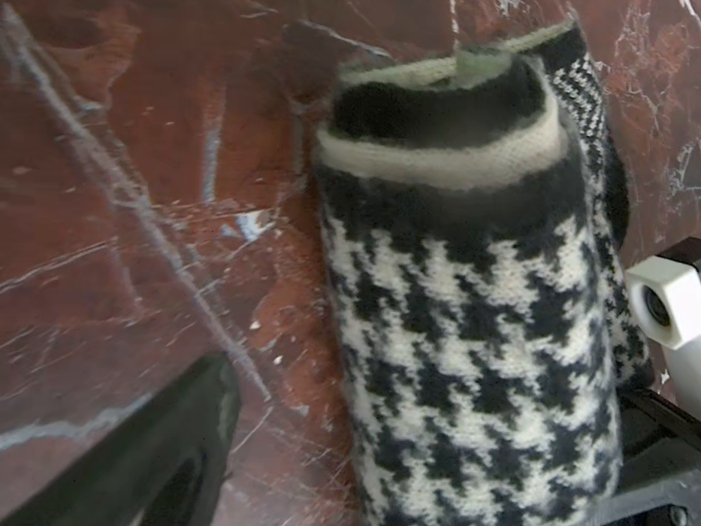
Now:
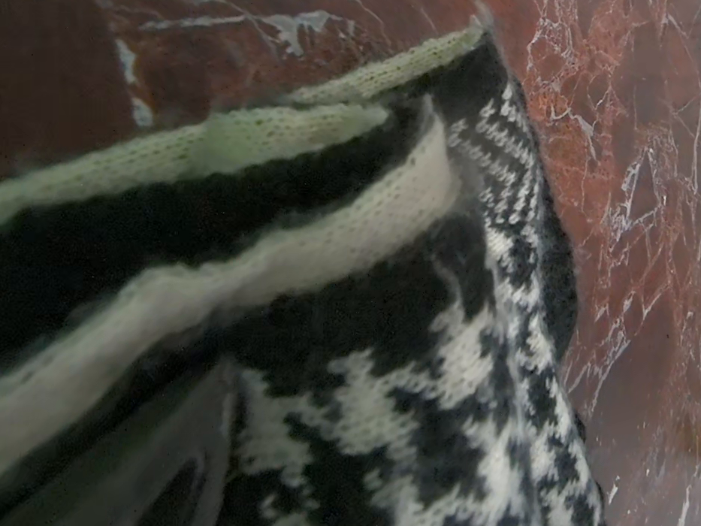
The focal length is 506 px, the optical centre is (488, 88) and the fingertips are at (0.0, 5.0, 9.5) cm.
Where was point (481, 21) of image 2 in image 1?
[572, 17]
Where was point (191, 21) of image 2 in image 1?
out of view
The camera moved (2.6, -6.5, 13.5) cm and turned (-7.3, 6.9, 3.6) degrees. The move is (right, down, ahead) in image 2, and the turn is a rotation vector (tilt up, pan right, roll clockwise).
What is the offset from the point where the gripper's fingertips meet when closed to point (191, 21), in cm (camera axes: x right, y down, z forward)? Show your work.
Match in image 1: out of view, so can't triangulate
Depth: about 11.9 cm
Right of the camera = (x - centre x) * depth / focal length = (191 - 488) * 11.9 / 506 = -7.0 cm
Down from the camera = (y - centre y) * depth / focal length = (21 - 88) * 11.9 / 506 = -1.6 cm
Offset = (right, down, depth) - fingertips = (-7.0, -1.6, 11.9) - (0.0, 5.0, 9.5) = (-7.0, -6.6, 2.4) cm
Between the fingers? no
